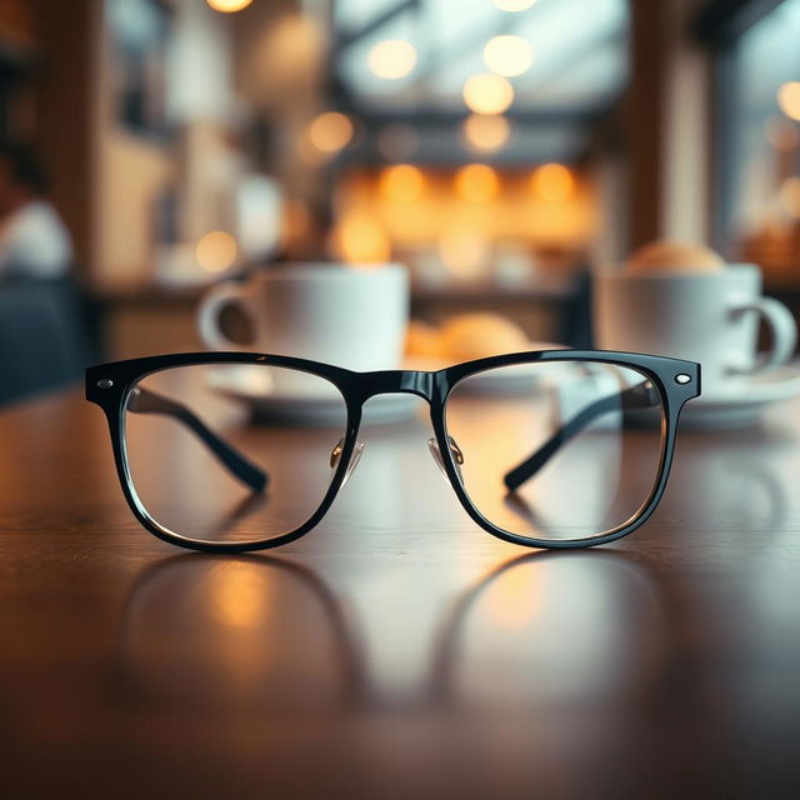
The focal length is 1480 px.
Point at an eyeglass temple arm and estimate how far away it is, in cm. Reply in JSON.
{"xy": [578, 425], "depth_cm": 38.5}
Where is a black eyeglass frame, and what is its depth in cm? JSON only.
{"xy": [371, 385], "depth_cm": 32.6}
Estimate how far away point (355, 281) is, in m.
0.46
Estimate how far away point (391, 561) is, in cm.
30.5
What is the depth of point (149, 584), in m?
0.29
